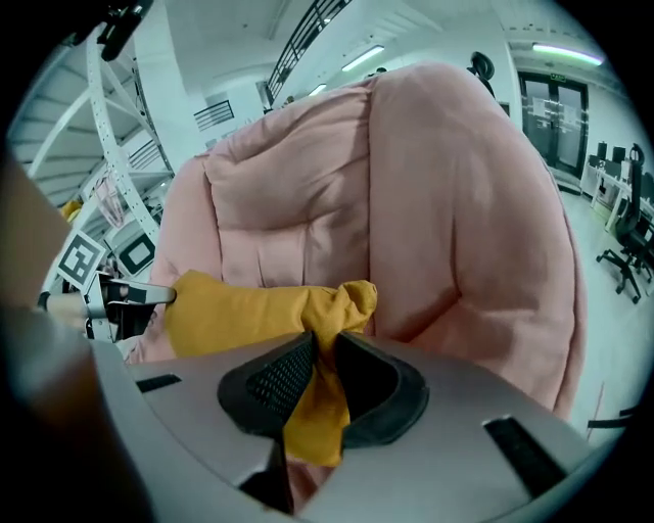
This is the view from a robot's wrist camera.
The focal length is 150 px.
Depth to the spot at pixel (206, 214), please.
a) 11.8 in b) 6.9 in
a
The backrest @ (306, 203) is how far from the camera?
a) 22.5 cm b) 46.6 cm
a
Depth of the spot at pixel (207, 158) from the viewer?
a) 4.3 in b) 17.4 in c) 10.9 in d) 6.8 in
c
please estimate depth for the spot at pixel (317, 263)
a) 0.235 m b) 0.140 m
a
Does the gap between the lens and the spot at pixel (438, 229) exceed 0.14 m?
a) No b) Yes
a
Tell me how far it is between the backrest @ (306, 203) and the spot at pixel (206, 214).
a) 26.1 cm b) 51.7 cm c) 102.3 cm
a
